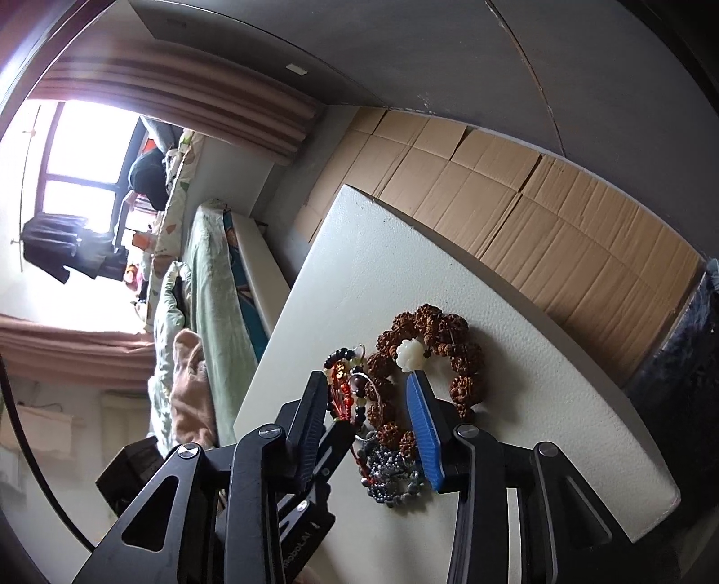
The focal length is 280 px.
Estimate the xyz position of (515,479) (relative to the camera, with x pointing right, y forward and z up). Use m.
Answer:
(0.045, 0.062, -0.051)

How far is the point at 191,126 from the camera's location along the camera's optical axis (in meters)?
0.941

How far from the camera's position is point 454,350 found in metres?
0.133

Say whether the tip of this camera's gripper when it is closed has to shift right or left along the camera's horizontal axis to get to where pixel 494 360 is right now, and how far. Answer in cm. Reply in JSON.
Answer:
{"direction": "right", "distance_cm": 6.9}

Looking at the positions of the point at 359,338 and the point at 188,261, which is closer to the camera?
the point at 359,338

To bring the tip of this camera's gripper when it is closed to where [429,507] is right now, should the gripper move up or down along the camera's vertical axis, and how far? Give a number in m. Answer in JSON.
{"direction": "down", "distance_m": 0.097}

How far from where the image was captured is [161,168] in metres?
1.347

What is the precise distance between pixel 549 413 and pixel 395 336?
3.98 inches

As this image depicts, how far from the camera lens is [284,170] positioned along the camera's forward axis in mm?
1491

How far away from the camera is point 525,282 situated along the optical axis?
1.648 ft

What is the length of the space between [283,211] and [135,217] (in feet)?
5.167

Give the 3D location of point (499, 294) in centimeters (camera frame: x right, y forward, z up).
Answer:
(7.4, 13.8, 0.8)

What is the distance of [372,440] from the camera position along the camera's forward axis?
7.24 inches

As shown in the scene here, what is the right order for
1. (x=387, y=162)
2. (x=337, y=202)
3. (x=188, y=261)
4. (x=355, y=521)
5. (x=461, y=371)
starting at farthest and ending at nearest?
(x=188, y=261) > (x=387, y=162) > (x=337, y=202) > (x=355, y=521) > (x=461, y=371)

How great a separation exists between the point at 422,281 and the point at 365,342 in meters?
0.067

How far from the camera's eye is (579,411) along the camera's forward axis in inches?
3.70

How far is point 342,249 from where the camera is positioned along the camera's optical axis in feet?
0.802

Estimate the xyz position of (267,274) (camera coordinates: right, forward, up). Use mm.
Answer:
(-369, 1014, 136)

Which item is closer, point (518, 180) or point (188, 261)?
point (518, 180)

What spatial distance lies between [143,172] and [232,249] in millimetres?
1174

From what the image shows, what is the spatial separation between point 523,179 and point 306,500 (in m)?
0.691

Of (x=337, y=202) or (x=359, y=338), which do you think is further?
(x=337, y=202)

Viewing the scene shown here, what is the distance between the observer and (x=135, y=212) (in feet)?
5.447

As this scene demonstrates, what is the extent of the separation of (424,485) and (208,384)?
0.569 metres

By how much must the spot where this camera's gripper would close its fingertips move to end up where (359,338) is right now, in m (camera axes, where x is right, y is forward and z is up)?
(-0.004, 0.088, 0.013)

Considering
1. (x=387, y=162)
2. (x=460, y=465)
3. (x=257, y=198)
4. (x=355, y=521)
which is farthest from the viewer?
(x=257, y=198)

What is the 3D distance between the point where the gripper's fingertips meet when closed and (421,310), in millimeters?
57
